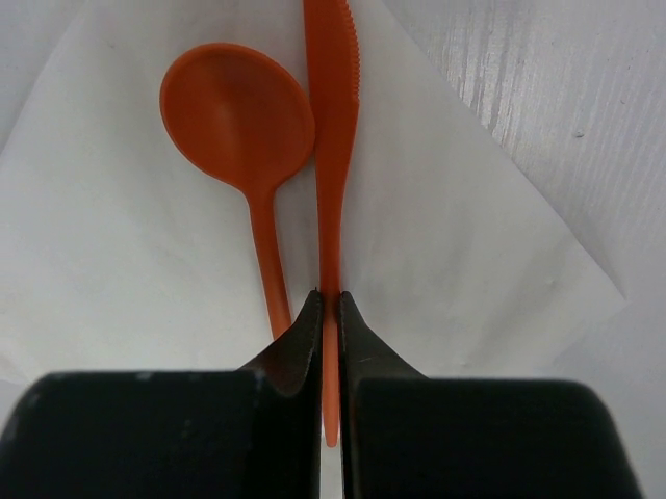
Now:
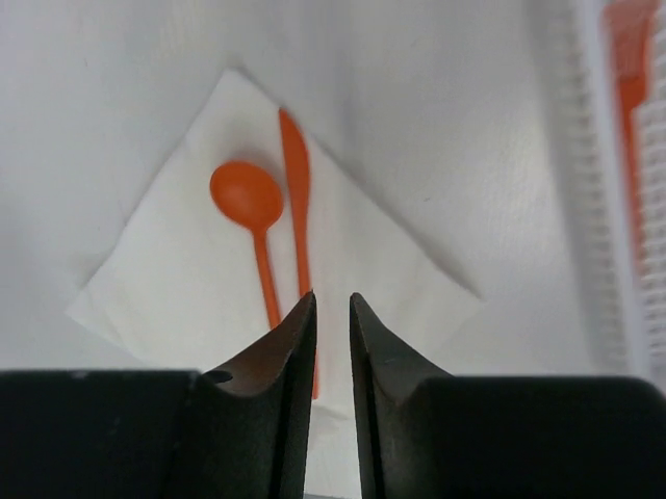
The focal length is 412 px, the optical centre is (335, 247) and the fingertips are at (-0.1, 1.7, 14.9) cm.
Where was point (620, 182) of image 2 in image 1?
out of view
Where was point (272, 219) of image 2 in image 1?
[285, 172]
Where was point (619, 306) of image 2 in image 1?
out of view
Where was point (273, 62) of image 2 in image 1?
out of view
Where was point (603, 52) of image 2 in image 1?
out of view
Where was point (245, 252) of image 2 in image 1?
[233, 228]
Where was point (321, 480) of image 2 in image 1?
out of view
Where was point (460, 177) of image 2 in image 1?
out of view
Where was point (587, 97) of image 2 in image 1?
out of view
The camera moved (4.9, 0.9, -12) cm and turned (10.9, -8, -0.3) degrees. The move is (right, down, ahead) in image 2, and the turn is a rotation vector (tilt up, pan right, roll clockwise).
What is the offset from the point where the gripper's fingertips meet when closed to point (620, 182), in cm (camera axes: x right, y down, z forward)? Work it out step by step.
Match in image 1: out of view, so can't triangulate
Depth by eye ≈ 20.7 cm
Right of the camera ≈ 14.5 cm
Down from the camera ≈ -3.3 cm
Offset = (right, down, depth) − fingertips = (14.5, -3.3, 20.7) − (-0.1, 1.7, 14.9) = (14.6, -5.0, 5.8) cm
Is that point where the fingertips would close? no
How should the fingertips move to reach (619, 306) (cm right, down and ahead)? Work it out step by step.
Match in image 1: out of view, so can't triangulate
Depth by eye ≈ 23.5 cm
Right of the camera ≈ 16.5 cm
Down from the camera ≈ 3.5 cm
Offset = (right, down, depth) − fingertips = (16.5, 3.5, 23.5) − (-0.1, 1.7, 14.9) = (16.6, 1.8, 8.6) cm
Is that point where the fingertips would close? no
